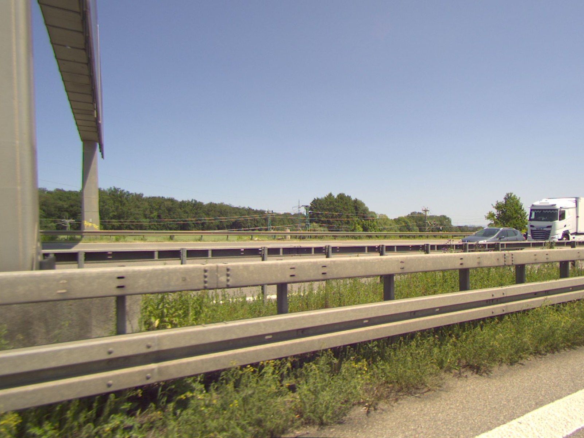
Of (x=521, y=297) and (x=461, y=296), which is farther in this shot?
(x=521, y=297)

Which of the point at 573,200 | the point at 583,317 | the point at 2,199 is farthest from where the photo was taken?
the point at 573,200

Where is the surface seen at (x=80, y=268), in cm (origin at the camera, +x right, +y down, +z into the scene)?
(-138, 31, 241)

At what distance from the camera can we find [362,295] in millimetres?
5261

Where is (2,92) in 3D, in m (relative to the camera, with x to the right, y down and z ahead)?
(-2.55, -1.07, 3.28)

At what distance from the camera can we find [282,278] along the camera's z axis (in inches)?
122

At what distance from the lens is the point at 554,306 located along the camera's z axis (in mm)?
4716

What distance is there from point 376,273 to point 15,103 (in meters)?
3.78

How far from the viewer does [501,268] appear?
601 centimetres

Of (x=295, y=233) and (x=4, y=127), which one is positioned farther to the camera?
(x=295, y=233)

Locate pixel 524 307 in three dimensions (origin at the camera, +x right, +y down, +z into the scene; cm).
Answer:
(333, 122, 500)

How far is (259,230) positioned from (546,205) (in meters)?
24.8

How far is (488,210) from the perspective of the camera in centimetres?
5559

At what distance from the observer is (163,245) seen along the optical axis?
547 centimetres

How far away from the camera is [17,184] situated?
3.35 meters

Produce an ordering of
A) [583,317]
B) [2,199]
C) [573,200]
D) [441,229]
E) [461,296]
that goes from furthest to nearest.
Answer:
[441,229] → [573,200] → [583,317] → [461,296] → [2,199]

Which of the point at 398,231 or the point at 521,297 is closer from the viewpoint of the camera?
the point at 521,297

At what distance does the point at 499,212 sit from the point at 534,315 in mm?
57058

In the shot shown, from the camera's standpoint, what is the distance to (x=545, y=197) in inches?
1165

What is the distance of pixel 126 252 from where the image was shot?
17.5 feet

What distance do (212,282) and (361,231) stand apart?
31.8 meters

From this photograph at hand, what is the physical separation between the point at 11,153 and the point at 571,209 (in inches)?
1466

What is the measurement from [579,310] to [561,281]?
0.55 m
